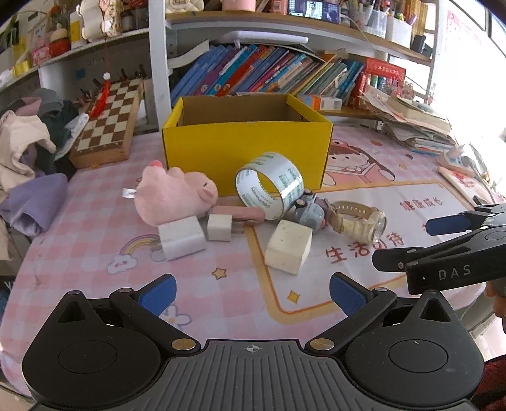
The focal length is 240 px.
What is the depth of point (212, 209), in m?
0.30
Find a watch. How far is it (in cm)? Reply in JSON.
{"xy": [367, 230], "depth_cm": 26.8}
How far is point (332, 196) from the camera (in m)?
0.37
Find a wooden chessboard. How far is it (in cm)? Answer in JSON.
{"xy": [104, 142], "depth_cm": 41.9}
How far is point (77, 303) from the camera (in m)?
0.07
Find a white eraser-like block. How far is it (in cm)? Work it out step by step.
Location: (288, 247)
Endpoints: (269, 240), (308, 253)
Apparent span = √((308 − 269)² + (253 − 240)²) = 41 px
Physical span ≈ 4.6 cm
Distance from the camera = focal length × physical span / apparent span = 240 × 4.6 / 41 = 26.9 cm
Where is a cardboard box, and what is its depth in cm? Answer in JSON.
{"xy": [211, 136], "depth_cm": 28.8}
